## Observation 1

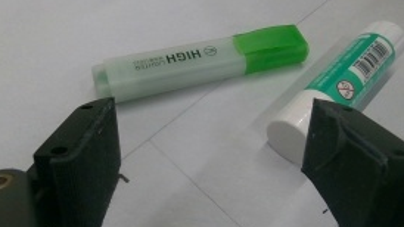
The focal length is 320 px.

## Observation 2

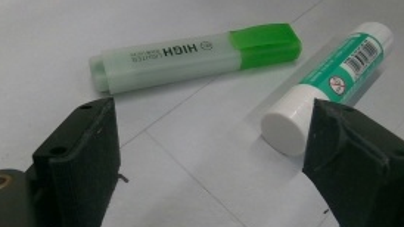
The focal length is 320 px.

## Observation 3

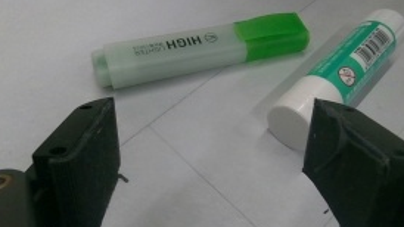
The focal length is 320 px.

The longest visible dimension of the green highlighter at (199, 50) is 11.8 cm.
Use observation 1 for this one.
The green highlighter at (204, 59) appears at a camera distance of 17.2 cm.
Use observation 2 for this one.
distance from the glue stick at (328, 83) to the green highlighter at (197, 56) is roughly 6.9 cm
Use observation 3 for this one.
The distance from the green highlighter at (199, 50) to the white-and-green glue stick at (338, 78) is 7.0 cm.
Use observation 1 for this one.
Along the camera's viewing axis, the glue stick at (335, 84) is 15.0 cm out.
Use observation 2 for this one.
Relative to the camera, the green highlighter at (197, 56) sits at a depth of 17.4 cm.
